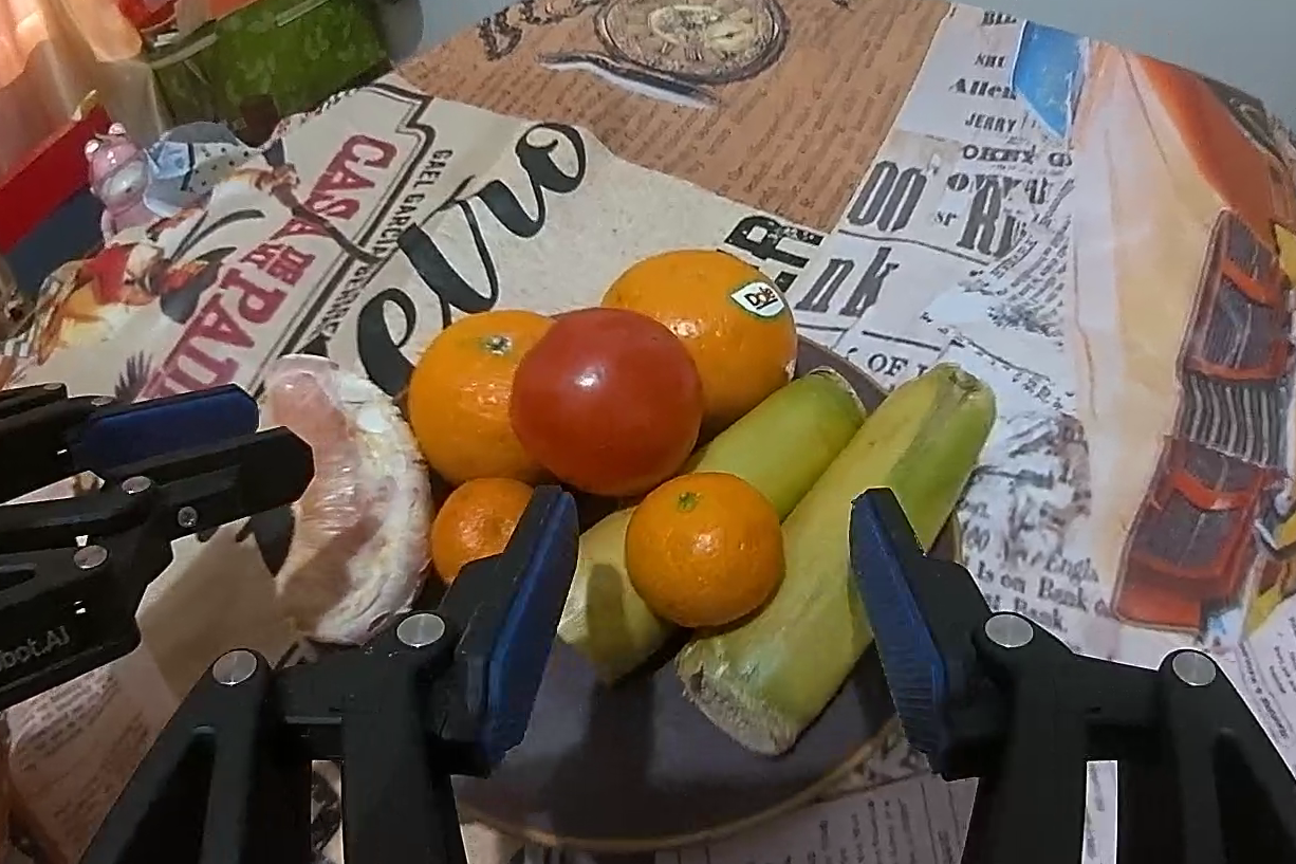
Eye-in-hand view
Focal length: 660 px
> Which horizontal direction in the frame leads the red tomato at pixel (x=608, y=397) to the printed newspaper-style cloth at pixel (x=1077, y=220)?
right
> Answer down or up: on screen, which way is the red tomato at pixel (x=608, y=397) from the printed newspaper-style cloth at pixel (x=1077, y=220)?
down
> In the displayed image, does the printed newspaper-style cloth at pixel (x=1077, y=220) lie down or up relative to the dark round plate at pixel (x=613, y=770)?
up
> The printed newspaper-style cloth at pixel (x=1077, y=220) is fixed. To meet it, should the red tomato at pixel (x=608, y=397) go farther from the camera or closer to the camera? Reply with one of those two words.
farther
